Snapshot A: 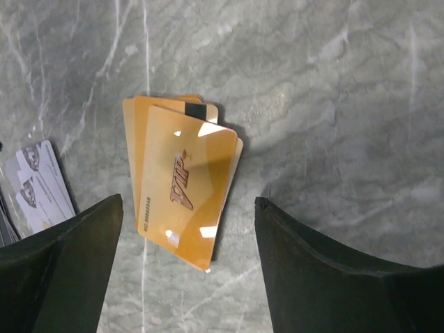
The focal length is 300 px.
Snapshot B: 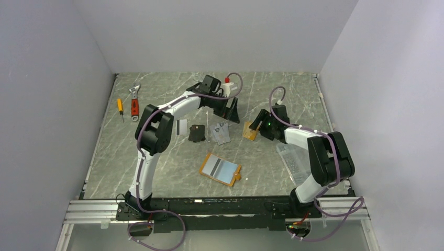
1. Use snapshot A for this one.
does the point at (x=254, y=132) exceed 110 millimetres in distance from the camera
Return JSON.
{"result": true}
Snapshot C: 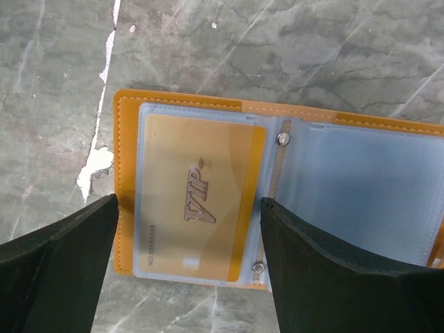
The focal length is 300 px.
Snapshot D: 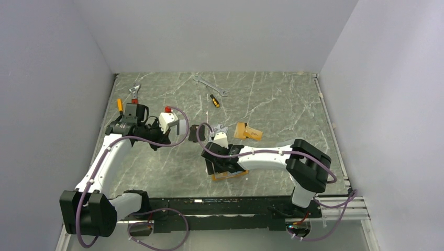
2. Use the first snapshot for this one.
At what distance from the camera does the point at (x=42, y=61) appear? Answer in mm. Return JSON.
{"result_mm": 203}
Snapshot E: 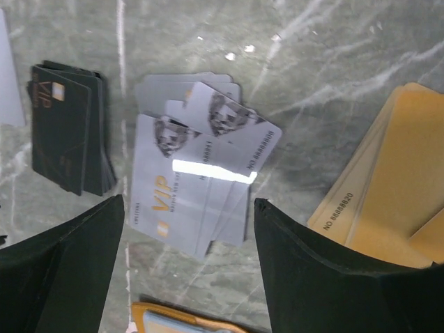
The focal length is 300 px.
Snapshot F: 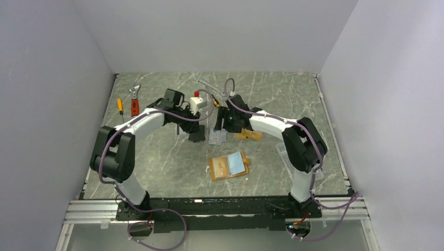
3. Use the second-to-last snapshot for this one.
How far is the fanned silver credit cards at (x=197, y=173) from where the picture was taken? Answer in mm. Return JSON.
{"result_mm": 182}
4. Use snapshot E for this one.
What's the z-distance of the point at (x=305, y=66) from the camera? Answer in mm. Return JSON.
{"result_mm": 146}
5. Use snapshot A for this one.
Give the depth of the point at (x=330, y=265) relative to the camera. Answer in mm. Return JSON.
{"result_mm": 68}
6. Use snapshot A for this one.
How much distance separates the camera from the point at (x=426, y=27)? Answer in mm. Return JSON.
{"result_mm": 108}
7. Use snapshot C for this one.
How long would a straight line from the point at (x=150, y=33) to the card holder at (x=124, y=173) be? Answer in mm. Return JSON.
{"result_mm": 67}
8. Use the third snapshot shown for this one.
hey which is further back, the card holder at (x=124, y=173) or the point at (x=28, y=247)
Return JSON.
{"result": "card holder at (x=124, y=173)"}
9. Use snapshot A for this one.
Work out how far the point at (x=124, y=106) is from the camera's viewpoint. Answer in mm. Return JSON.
{"result_mm": 176}
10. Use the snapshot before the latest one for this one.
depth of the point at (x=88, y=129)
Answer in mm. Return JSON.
{"result_mm": 200}
